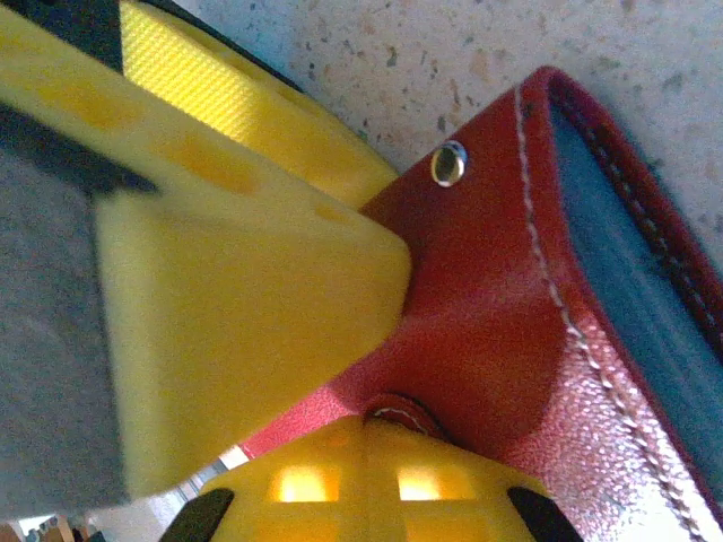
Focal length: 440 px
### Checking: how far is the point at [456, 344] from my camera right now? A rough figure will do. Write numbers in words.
Seven centimetres

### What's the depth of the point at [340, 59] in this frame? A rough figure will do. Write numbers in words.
Ten centimetres

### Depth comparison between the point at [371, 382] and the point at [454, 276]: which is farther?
The point at [371, 382]

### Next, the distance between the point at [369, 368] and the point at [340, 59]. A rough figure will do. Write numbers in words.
Seven centimetres

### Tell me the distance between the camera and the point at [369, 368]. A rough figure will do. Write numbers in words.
Nine centimetres

